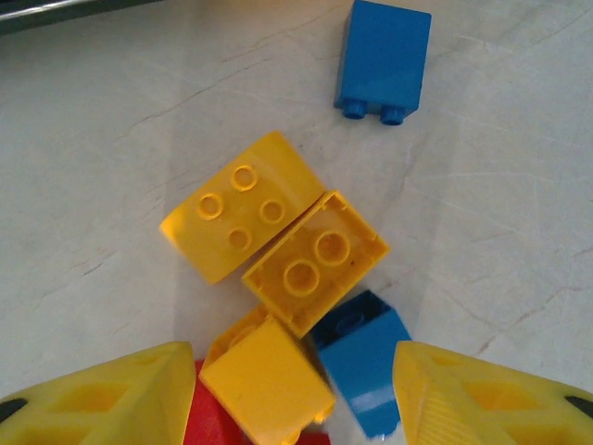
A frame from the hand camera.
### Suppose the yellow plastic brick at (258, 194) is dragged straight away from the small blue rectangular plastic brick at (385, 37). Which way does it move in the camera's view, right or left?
left

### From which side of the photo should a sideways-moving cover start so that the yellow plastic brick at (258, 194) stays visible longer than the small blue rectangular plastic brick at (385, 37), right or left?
right

